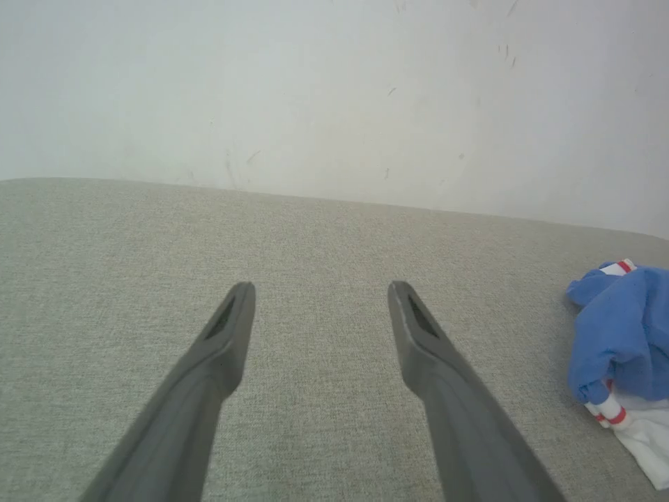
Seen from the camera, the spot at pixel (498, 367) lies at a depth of 0.23 m.
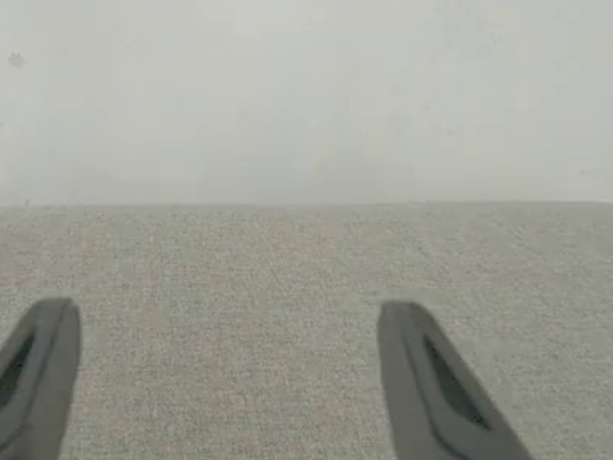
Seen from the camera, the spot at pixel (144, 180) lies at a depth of 0.57 m.
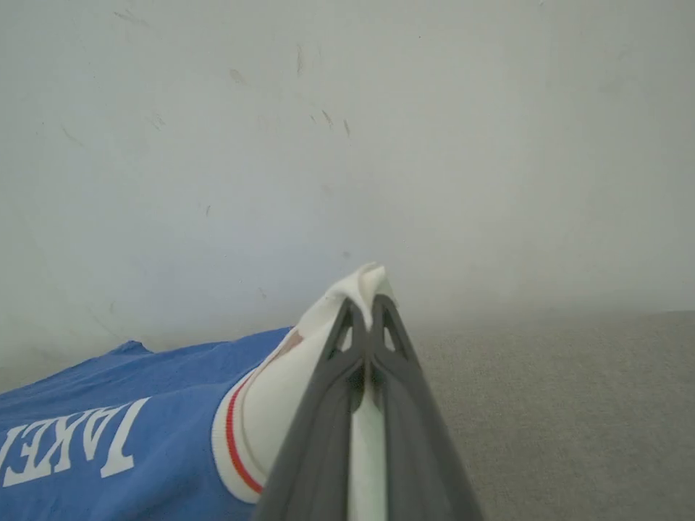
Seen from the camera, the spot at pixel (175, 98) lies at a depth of 0.36 m.
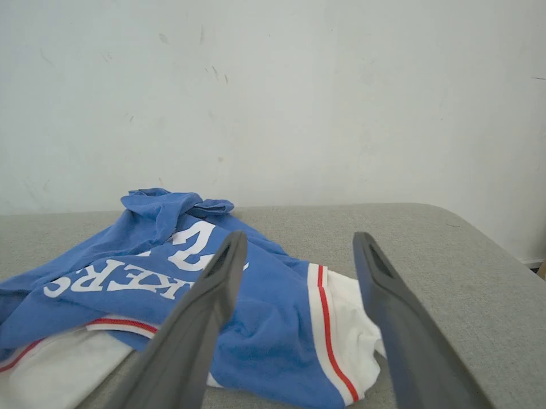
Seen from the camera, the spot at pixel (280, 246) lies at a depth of 0.34 m.
